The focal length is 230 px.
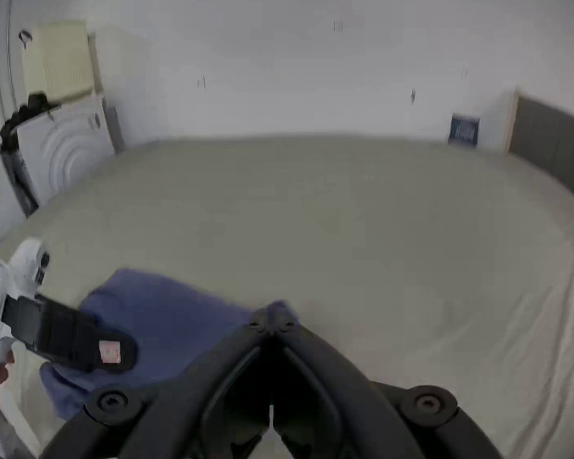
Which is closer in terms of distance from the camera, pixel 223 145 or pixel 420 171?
pixel 420 171

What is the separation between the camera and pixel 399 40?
0.66 metres

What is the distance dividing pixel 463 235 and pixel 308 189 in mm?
342

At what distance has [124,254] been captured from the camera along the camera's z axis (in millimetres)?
348

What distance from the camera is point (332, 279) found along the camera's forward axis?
0.31 m

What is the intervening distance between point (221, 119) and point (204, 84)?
0.651ft

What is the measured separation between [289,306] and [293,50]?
38.10 inches

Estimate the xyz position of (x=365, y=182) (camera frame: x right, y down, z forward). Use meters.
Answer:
(0.193, -0.111, 0.528)

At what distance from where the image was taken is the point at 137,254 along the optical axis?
350mm

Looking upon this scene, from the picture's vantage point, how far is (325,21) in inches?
26.17

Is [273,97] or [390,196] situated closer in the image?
[390,196]

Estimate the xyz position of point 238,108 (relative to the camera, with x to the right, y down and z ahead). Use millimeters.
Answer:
(-223, -557, 945)

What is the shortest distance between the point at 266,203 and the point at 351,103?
714mm

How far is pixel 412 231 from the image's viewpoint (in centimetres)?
37.5

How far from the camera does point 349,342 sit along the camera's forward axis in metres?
0.23

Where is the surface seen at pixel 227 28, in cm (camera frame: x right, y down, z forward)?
(-25.0, -87.1, 71.1)

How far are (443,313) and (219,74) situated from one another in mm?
1135

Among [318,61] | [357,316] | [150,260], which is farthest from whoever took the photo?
[318,61]

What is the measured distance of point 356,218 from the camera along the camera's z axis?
0.41 metres

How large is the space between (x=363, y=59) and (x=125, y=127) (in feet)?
4.38

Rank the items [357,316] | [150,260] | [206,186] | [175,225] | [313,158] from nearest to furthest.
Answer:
[357,316] → [150,260] → [175,225] → [206,186] → [313,158]

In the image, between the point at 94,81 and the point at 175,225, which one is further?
the point at 94,81

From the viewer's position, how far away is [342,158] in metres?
0.67
